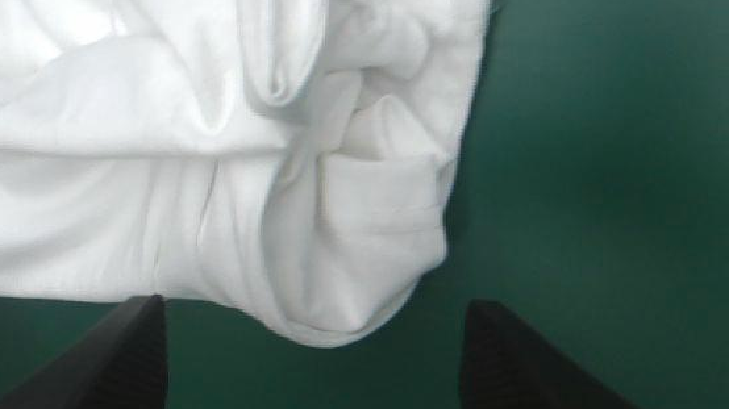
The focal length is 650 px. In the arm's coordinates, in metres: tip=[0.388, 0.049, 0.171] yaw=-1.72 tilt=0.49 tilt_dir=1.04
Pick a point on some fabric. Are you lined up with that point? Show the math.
Fabric: at (219, 115)
Spot straight below the gripper: (429, 241)
Offset right in the image ≈ -0.048 m
Offset up in the image ≈ 0.037 m
Image right, in the arm's axes = (cos(yaw), sin(yaw)) = (cos(-1.72), sin(-1.72)) = (-0.149, -0.989)
Image up, in the arm's axes = (-sin(yaw), cos(yaw)) = (0.989, -0.149)
Move = offset right * image right + offset up * image up = -0.048 * (-0.149, -0.989) + 0.037 * (0.989, -0.149) = (0.044, 0.042) m
New position = tip + move = (0.388, 0.049) + (0.044, 0.042) = (0.432, 0.091) m
Distance to move = sqrt(0.044^2 + 0.042^2) = 0.061 m
Lined up (within 0.02 m)? 0.061 >= 0.02, so no
